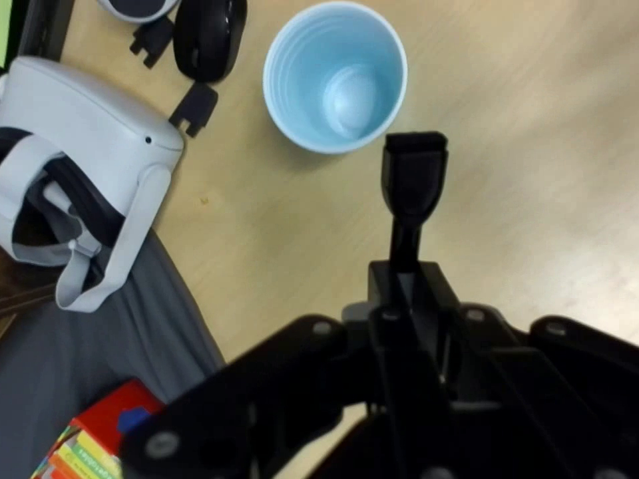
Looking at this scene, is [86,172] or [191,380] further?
[191,380]

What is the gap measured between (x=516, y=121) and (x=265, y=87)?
214 mm

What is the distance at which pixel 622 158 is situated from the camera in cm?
39.2

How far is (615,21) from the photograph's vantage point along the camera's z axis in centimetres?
38.1

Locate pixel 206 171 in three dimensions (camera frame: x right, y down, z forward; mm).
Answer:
(-110, -66, 473)

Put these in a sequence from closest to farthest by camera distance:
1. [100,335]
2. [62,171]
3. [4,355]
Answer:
[62,171] → [100,335] → [4,355]

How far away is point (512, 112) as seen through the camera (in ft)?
1.33

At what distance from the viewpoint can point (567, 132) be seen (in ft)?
1.31

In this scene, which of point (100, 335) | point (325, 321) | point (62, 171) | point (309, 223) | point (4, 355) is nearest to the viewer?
point (325, 321)

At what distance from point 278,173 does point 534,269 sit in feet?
0.79

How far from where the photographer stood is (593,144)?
39.6cm

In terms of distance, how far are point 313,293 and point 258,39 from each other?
0.24 metres

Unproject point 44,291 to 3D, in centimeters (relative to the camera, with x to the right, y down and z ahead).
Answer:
(-24.7, 4.7, 43.6)

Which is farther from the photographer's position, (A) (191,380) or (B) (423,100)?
(A) (191,380)

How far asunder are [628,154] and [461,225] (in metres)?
0.14

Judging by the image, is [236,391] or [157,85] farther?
[157,85]

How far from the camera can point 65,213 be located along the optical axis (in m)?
0.48

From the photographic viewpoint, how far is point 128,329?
48.9 centimetres

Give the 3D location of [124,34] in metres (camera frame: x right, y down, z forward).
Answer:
(-0.190, -0.199, 0.473)

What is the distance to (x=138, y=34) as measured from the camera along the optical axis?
1.515 feet

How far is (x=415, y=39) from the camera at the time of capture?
1.362ft

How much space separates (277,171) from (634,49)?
11.97 inches

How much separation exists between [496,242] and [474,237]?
1.8 centimetres
